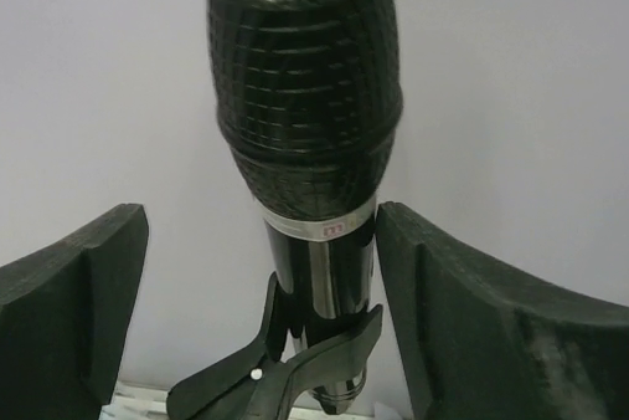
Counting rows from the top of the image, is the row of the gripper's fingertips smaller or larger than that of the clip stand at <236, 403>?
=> smaller
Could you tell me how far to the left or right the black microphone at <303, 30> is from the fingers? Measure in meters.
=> right 0.010 m
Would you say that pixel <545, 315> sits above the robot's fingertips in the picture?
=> no
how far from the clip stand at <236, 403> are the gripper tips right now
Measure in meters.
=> 0.063 m
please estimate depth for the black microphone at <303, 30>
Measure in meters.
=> 0.085 m
